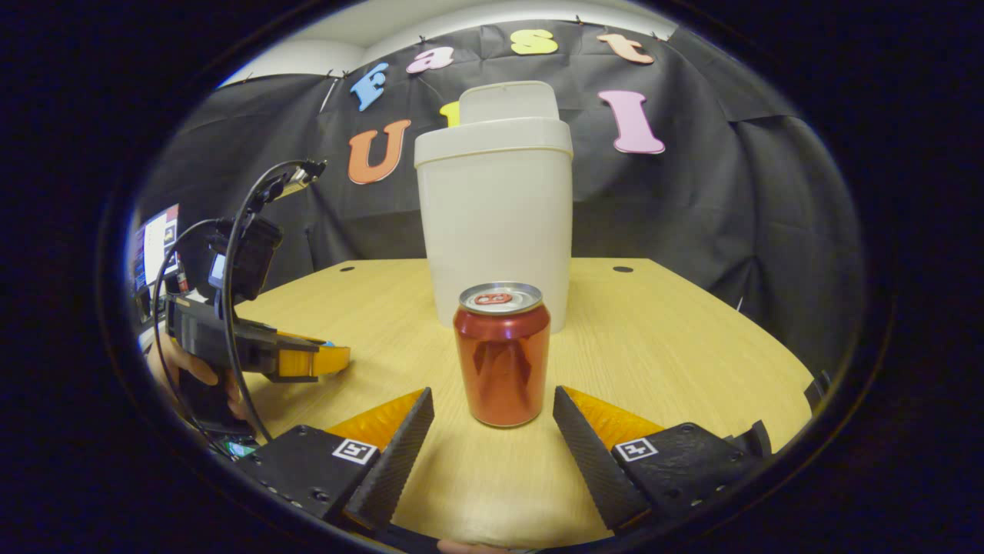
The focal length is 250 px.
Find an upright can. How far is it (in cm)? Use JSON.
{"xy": [502, 352], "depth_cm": 14.0}
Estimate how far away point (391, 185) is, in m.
0.775
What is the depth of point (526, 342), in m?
0.142
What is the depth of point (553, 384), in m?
0.217
